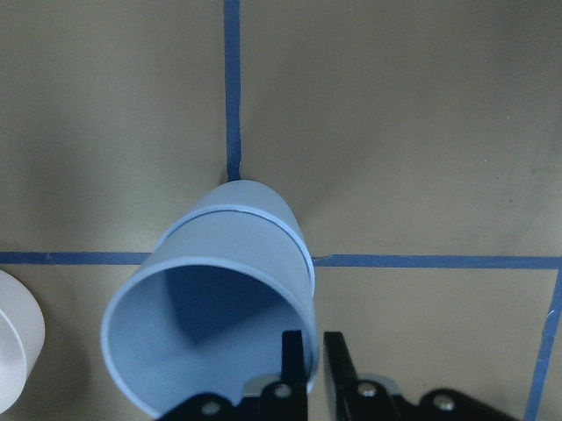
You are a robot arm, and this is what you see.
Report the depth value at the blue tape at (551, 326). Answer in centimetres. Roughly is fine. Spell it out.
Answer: thirty-one centimetres
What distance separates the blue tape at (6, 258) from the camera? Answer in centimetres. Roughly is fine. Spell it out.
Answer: thirty centimetres
